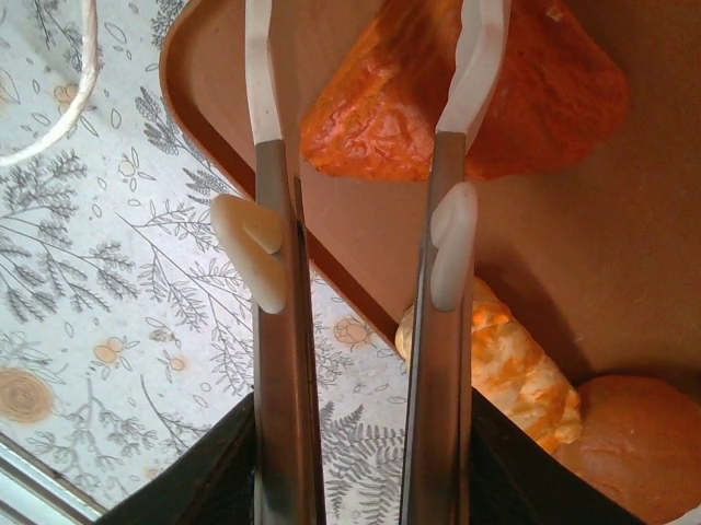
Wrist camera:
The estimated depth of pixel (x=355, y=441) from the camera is 274 mm.
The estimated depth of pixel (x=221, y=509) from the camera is 63 mm.
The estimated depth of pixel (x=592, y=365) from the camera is 252 mm.
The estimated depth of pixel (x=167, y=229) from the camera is 227 mm.
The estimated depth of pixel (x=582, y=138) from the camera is 183 mm.
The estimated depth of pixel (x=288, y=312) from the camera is 79 mm.
